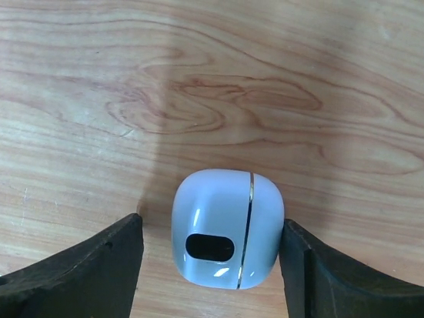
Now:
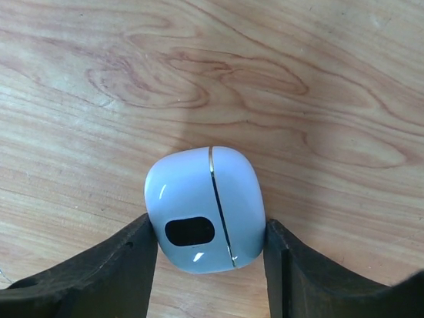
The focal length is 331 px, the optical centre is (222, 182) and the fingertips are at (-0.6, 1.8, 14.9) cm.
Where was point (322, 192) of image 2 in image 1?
[341, 201]
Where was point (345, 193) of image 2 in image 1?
[364, 201]
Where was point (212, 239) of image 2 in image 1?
[229, 258]
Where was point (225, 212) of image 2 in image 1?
[249, 237]
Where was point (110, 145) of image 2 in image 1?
[132, 171]
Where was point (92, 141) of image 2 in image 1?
[115, 169]
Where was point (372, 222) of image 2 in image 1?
[394, 227]
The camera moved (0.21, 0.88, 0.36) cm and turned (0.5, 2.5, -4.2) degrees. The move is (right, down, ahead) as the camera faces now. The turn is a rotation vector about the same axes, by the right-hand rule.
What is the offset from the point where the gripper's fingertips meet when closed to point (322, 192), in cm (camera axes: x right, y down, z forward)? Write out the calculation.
Match in image 1: (341, 201)
Lens distortion: small
With the camera's turn undone = (341, 201) rotated by (-0.5, -2.5, 4.2) degrees = (323, 212)
Shift in y = 212 - 192 = 20 px
Pixels from centre = 212 - 182 = 30 px
Depth = (focal length * move down - pixels from centre * move ahead) / shift = (331 * 0.88 - 30 * 0.36) / 20 = (291.28 - 10.8) / 20 = 280.48 / 20 = 14.0 cm
Right of the camera = (x - centre x) * depth / focal length = (322 - 222) * 14.0 / 331 = 4.2 cm
Down from the camera = (y - centre y) * depth / focal length = (192 - 182) * 14.0 / 331 = 0.4 cm
From the fingertips = (right, down, depth) - fingertips = (4.2, 0.4, 14.0) - (-0.6, 1.8, 14.9) = (4.8, -1.4, -0.9) cm
Would closing now pinch that exact spot? maybe
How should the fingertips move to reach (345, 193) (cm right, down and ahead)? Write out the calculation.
Match in image 1: (364, 201)
Lens distortion: small
With the camera's turn undone = (364, 201) rotated by (-0.5, -2.5, 4.2) degrees = (345, 213)
Shift in y = 213 - 193 = 20 px
Pixels from centre = 213 - 182 = 31 px
Depth = (focal length * move down - pixels from centre * move ahead) / shift = (331 * 0.88 - 31 * 0.36) / 20 = (291.28 - 11.16) / 20 = 280.12 / 20 = 14.0 cm
Right of the camera = (x - centre x) * depth / focal length = (345 - 222) * 14.0 / 331 = 5.2 cm
Down from the camera = (y - centre y) * depth / focal length = (193 - 182) * 14.0 / 331 = 0.5 cm
From the fingertips = (right, down, depth) - fingertips = (5.2, 0.5, 14.0) - (-0.6, 1.8, 14.9) = (5.8, -1.3, -0.9) cm
Would closing now pinch that exact spot? no
